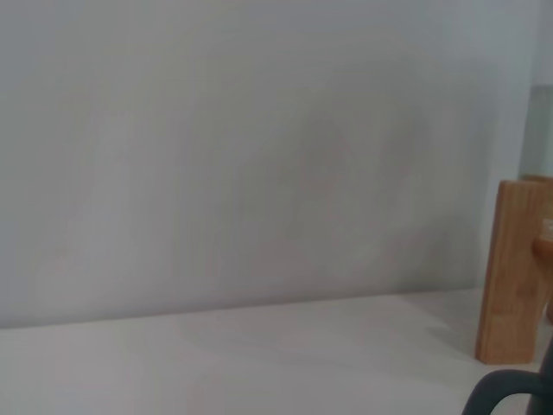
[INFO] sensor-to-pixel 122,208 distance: 43.6 cm
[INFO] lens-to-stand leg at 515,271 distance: 39.7 cm
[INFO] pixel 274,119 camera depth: 48.0 cm
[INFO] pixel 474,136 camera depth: 59.3 cm
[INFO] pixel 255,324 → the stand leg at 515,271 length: 21.0 cm
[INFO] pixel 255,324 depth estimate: 45.0 cm
